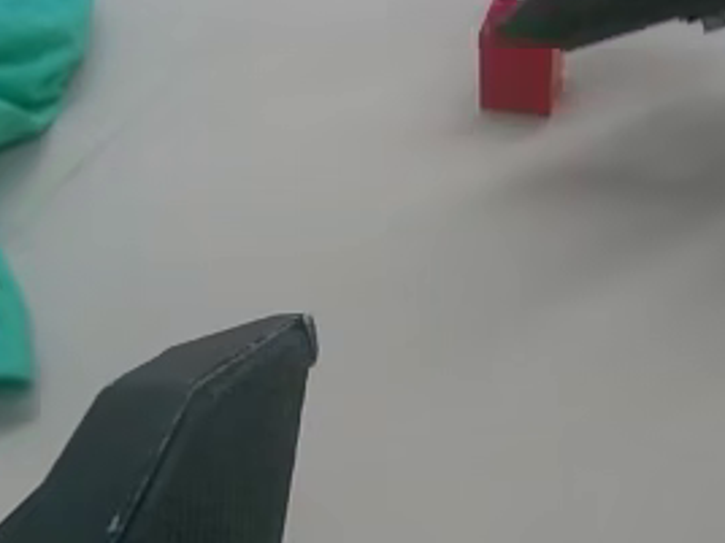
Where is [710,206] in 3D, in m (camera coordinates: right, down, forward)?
(0.124, -0.023, 0.369)

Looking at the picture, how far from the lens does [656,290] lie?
341 mm

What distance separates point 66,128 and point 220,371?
1.271ft

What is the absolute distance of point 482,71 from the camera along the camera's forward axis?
422mm

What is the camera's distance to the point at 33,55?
463mm

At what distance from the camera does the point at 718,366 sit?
31.3 cm

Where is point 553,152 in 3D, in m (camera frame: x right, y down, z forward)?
(0.073, -0.046, 0.404)

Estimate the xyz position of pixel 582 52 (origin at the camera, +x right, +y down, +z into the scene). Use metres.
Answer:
(0.095, -0.095, 0.455)

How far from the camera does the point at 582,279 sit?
34.9 centimetres

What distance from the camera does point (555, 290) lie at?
1.137 ft

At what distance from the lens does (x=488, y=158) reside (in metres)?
0.407

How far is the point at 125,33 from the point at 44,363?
0.687ft

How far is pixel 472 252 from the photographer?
36.6 centimetres

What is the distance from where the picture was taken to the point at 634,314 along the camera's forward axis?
0.334m

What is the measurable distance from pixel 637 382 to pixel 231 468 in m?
0.248
